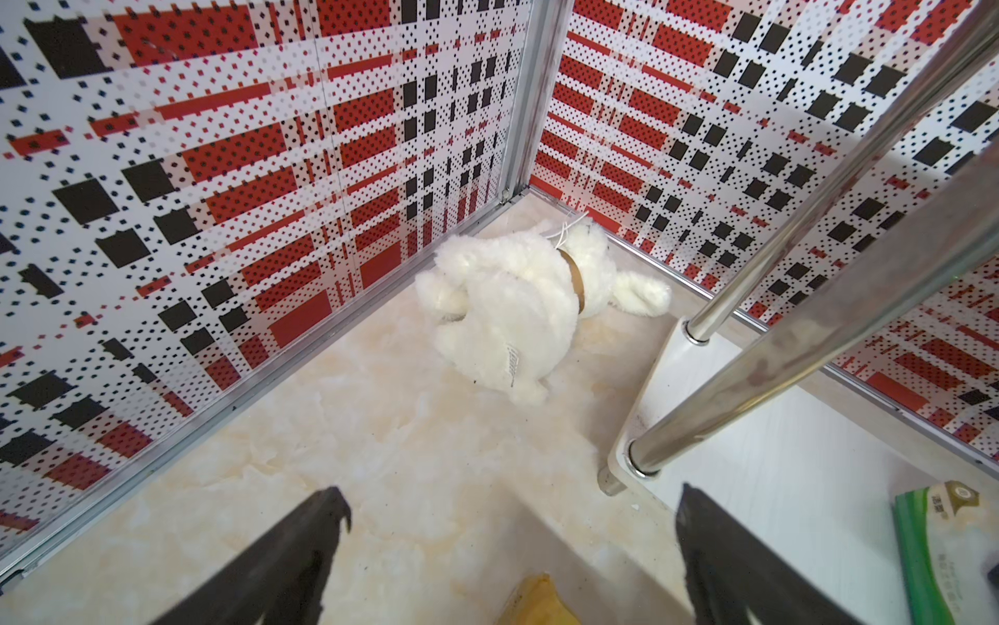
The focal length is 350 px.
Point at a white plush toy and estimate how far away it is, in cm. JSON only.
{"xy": [508, 291], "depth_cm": 29.2}
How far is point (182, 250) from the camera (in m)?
0.257
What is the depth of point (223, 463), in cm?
28.1
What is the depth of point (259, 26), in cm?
22.5
